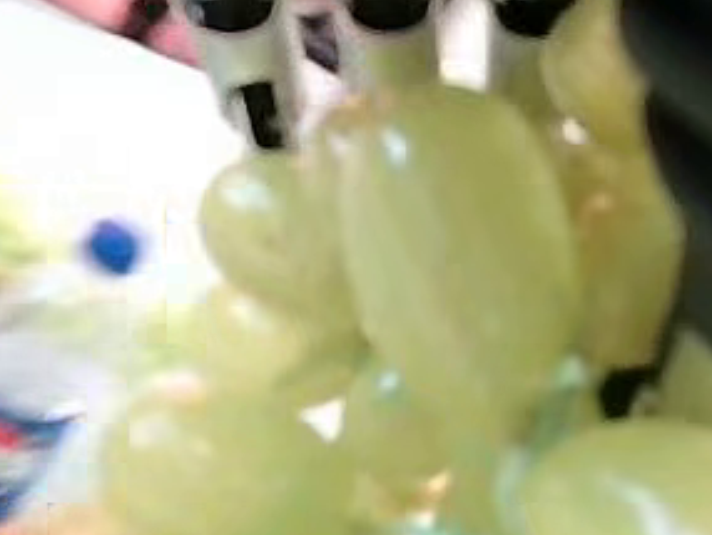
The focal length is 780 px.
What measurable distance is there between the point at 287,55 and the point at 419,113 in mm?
55

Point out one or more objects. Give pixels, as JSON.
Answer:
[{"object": "grapes", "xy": [474, 531]}]

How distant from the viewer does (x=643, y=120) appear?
0.214 ft

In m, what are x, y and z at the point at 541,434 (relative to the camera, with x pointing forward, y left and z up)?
(0.079, -0.020, -0.018)

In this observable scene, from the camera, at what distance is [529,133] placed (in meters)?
0.08

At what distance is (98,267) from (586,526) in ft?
1.14

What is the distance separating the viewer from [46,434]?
40.8 centimetres

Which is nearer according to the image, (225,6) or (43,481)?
(225,6)

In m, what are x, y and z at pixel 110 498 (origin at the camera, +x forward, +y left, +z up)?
(0.083, 0.025, -0.025)

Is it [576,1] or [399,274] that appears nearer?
[399,274]

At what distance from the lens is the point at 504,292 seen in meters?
0.08

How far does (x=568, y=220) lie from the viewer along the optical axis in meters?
0.08

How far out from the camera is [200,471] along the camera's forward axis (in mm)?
81

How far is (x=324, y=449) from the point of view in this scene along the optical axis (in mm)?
86

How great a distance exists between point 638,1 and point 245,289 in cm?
6.3

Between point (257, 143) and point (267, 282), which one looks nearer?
point (267, 282)

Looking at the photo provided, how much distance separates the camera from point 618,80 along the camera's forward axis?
0.318ft
